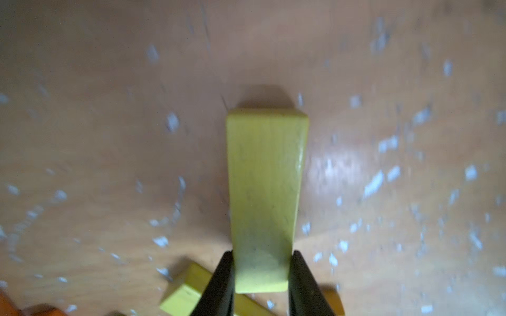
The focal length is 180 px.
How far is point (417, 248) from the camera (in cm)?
10.7
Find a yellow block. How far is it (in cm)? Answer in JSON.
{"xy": [261, 260], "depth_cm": 8.5}
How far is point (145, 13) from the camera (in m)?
0.062
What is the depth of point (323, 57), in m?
0.068
